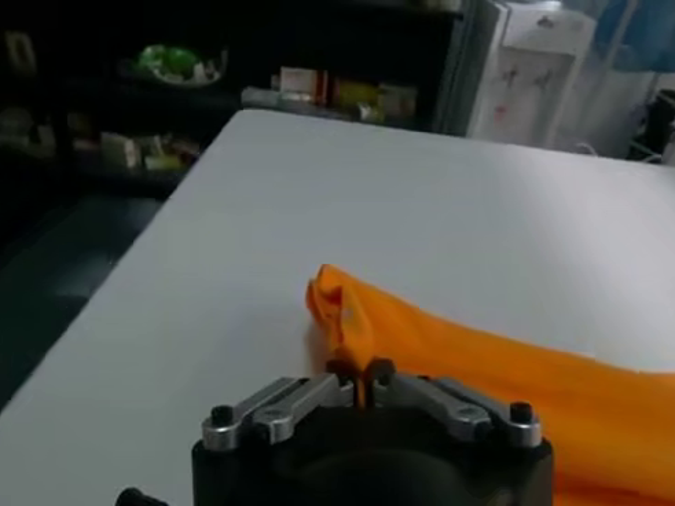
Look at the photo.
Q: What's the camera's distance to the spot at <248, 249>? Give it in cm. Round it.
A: 36
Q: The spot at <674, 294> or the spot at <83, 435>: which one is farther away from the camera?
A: spot at <674, 294>
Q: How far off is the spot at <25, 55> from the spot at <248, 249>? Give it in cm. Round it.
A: 192
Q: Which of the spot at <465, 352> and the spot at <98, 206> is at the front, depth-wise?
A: spot at <465, 352>
